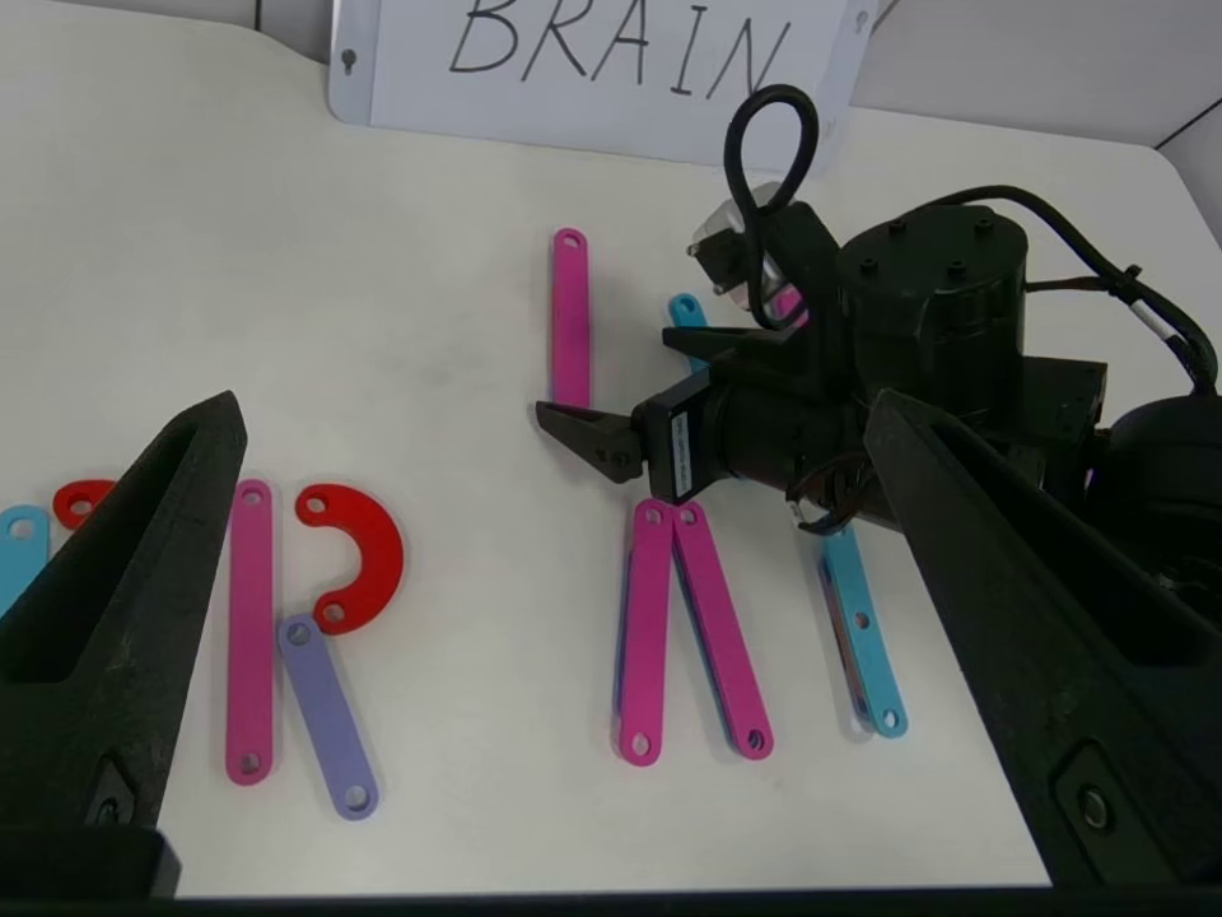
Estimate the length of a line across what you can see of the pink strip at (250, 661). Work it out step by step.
Physical size: about 12.8 cm
Edges: (248, 785), (253, 480)
Size in the image = sqrt((253 - 248)^2 + (785 - 480)^2) = 305 px
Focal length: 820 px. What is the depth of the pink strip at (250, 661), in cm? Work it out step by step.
Distance from the camera = focal length * physical size / size in the image = 820 * 12.8 / 305 = 34.4 cm
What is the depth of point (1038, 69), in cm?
63.2
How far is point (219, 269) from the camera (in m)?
0.413
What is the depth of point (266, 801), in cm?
32.6
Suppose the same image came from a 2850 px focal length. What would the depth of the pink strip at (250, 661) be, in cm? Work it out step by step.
Distance from the camera = focal length * physical size / size in the image = 2850 * 12.8 / 305 = 119.6 cm
